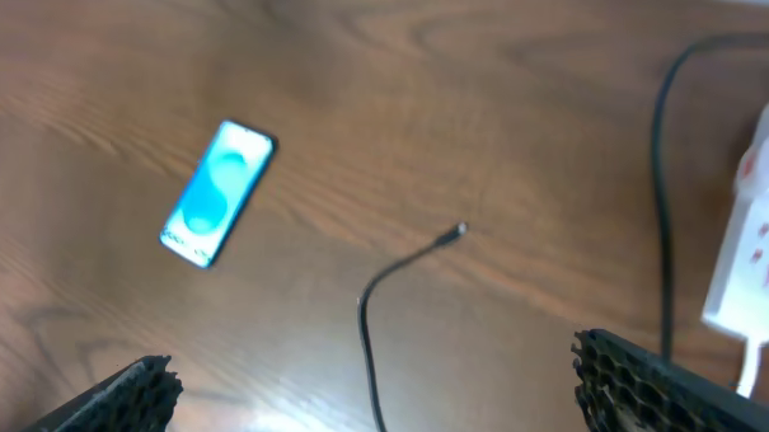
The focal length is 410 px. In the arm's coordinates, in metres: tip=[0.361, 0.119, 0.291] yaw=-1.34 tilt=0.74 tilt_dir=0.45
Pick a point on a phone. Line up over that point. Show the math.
Phone: at (233, 163)
Where the gripper would land: (424, 358)
Offset right in the image ≈ -0.200 m
Offset up in the image ≈ 0.203 m
Image right, in the arm's axes = (cos(yaw), sin(yaw)) = (cos(-1.34), sin(-1.34)) = (0.229, -0.973)
Image up, in the arm's axes = (-sin(yaw), cos(yaw)) = (0.973, 0.229)
Move = offset right · image right + offset up · image up = -0.200 · (0.229, -0.973) + 0.203 · (0.973, 0.229) = (0.152, 0.241) m
New position = tip + move = (0.361, 0.119) + (0.152, 0.241) = (0.513, 0.360) m
Length of the move = √(0.152² + 0.241²) = 0.285 m
Lined up before moving (within 0.02 m)? 0.285 ≥ 0.02, so no
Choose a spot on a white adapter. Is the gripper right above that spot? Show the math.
White adapter: at (736, 306)
Where the gripper would land: (424, 358)
Offset right in the image ≈ 0.237 m
Offset up in the image ≈ 0.039 m
Image right, in the arm's axes = (cos(yaw), sin(yaw)) = (cos(-1.34), sin(-1.34)) = (0.229, -0.973)
Image up, in the arm's axes = (-sin(yaw), cos(yaw)) = (0.973, 0.229)
Move = offset right · image right + offset up · image up = 0.237 · (0.229, -0.973) + 0.039 · (0.973, 0.229) = (0.092, -0.222) m
New position = tip + move = (0.361, 0.119) + (0.092, -0.222) = (0.453, -0.103) m
Length of the move = √(0.092² + (-0.222)²) = 0.240 m
Lined up (within 0.02 m)? 0.240 ≥ 0.02, so no
